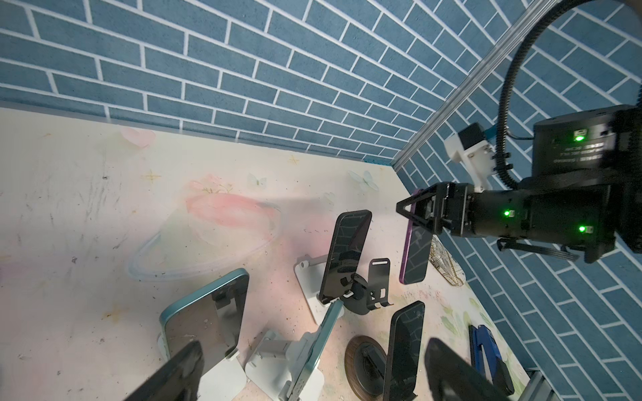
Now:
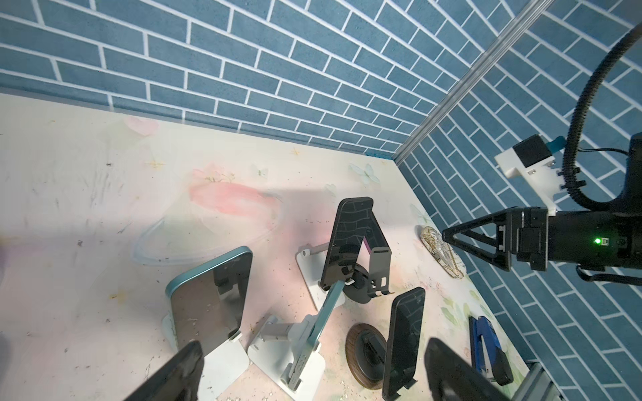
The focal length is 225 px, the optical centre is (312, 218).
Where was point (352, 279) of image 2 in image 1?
[351, 291]
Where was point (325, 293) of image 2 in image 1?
[324, 306]
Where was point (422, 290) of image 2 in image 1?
[422, 302]
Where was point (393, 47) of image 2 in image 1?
[391, 57]
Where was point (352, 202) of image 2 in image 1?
[350, 213]
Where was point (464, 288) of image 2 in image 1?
[464, 296]
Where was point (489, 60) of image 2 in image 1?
[486, 68]
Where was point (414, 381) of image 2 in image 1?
[415, 396]
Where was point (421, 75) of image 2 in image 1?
[419, 83]
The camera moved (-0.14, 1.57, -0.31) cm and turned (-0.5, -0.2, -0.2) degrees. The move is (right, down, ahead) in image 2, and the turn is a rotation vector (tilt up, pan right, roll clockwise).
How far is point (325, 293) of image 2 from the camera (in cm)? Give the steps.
In image 1: (324, 306)
Lens distortion: small, but non-square pixels can throw off triangulation
Estimated depth ≈ 41.9 cm
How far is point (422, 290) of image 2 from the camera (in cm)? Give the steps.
In image 1: (422, 302)
Lens distortion: small, but non-square pixels can throw off triangulation
Estimated depth ≈ 33.7 cm
